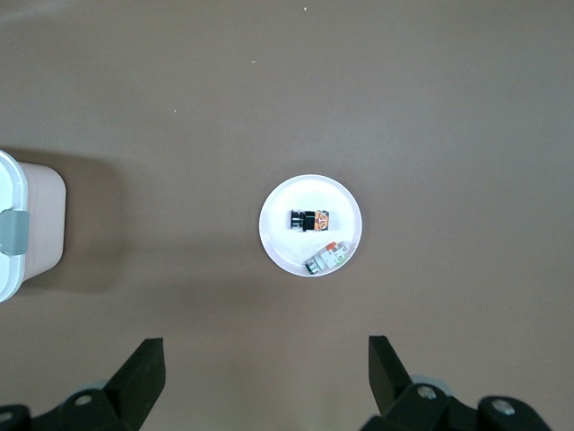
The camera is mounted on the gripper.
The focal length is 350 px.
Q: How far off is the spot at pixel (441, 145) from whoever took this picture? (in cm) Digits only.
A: 62.3
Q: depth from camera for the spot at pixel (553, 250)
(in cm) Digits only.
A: 63.6
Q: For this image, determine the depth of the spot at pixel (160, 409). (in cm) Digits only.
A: 68.4
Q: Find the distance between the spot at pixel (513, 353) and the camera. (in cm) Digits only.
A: 65.6
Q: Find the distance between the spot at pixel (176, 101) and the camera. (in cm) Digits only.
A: 62.9
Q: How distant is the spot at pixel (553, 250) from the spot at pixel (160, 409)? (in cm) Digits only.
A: 81.1
